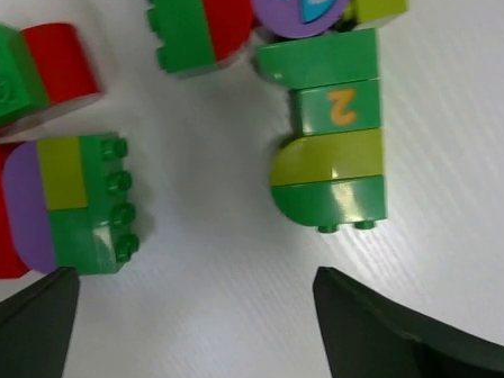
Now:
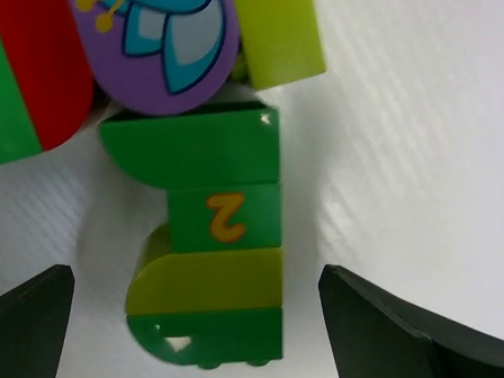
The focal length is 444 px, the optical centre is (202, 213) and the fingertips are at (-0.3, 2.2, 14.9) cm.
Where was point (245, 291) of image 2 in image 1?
[356, 163]
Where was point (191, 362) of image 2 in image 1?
[316, 224]
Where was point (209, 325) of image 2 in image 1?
[330, 192]
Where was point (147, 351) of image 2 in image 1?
[285, 215]
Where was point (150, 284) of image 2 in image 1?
[287, 161]
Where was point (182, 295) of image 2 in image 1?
[311, 168]
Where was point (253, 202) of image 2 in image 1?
[361, 94]
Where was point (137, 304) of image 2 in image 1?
[278, 177]
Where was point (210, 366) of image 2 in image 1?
[329, 228]
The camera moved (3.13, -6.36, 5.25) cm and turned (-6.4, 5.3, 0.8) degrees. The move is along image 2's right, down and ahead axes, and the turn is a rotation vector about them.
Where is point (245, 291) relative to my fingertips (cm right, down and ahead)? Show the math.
Match in image 1: (356, 163)
Lens distortion: small
With the camera's turn undone = (356, 163) rotated by (6.4, -5.3, -0.8) degrees = (313, 112)
Shift in y = 112 − 291 = -179 px
Pixels from centre = 112 − 213 = -101 px
Depth = (focal length × move down − pixels from centre × move ahead) / shift = (444 × (-6.36) − (-101) × 5.25) / (-179) = (-2823.84 − (-530.25)) / (-179) = -2293.59 / (-179) = 12.8 cm
Right of the camera = (x − centre x) × depth / focal length = (245 − 202) × 12.8 / 444 = 1.2 cm
Down from the camera = (y − centre y) × depth / focal length = (291 − 213) × 12.8 / 444 = 2.2 cm
Offset = (right, down, depth) − fingertips = (1.2, 2.2, 12.8) − (-0.3, 2.2, 14.9) = (1.5, 0.0, -2.1) cm
Between the fingers? maybe
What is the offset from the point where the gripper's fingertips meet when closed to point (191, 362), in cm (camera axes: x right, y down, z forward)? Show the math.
Match in image 1: (316, 224)
Lens distortion: small
With the camera's turn undone = (316, 224) rotated by (6.4, -5.3, -0.8) degrees = (273, 173)
Shift in y = 173 − 362 = -189 px
Pixels from centre = 173 − 213 = -40 px
Depth = (focal length × move down − pixels from centre × move ahead) / shift = (444 × (-6.36) − (-40) × 5.25) / (-189) = (-2823.84 − (-210)) / (-189) = -2613.84 / (-189) = 13.8 cm
Right of the camera = (x − centre x) × depth / focal length = (191 − 202) × 13.8 / 444 = -0.3 cm
Down from the camera = (y − centre y) × depth / focal length = (362 − 213) × 13.8 / 444 = 4.6 cm
Offset = (right, down, depth) − fingertips = (-0.3, 4.6, 13.8) − (-0.3, 2.2, 14.9) = (0.0, 2.4, -1.1) cm
Between the fingers? maybe
